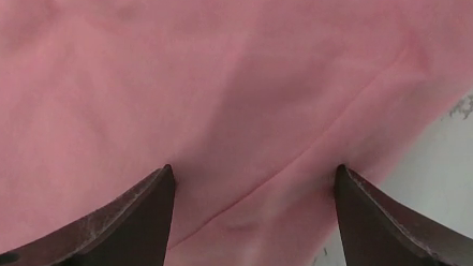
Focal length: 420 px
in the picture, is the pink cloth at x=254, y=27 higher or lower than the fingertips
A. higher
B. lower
A. higher
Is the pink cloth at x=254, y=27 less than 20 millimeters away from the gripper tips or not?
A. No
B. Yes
A. No
